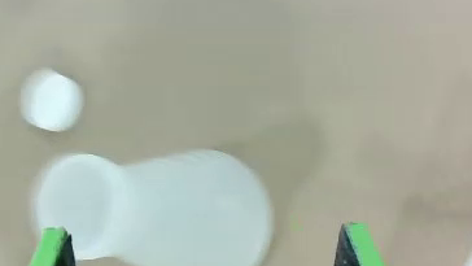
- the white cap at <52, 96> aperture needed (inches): 2.1
